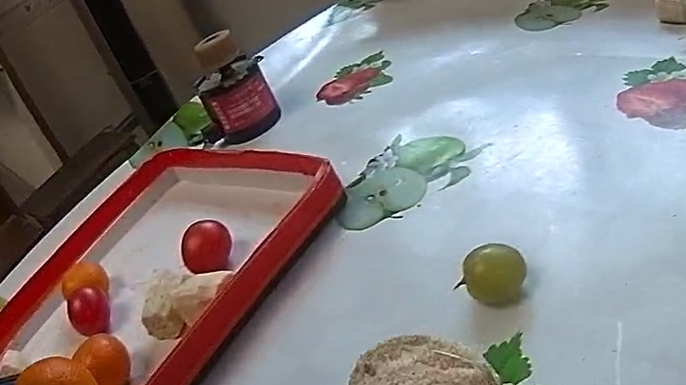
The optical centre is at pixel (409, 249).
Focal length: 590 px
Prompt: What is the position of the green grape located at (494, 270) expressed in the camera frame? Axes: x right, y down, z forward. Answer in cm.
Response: (2.8, 0.1, 24.7)

